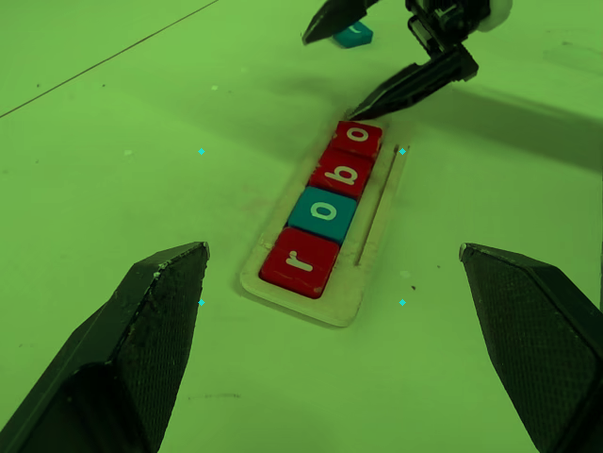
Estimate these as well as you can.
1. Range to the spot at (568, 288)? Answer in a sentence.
I'd estimate 7.0cm.
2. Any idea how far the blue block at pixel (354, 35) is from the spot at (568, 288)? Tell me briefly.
Estimated: 32.3cm.
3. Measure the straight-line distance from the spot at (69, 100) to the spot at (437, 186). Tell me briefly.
25.3cm
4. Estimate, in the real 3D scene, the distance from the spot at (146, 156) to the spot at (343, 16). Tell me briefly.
Close to 16.8cm.
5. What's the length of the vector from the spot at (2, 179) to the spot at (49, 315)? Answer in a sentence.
The distance is about 9.7cm.
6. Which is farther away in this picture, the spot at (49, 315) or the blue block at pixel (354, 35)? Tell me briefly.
the blue block at pixel (354, 35)
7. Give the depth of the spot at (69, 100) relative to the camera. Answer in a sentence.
The depth is 25.1cm.
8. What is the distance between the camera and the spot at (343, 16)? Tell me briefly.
About 26.0cm.
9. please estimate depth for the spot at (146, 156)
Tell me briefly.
Estimated at 22.4cm.
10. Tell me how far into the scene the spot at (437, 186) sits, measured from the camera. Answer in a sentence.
I'd estimate 23.1cm.
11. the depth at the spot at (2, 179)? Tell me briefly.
About 20.2cm from the camera.
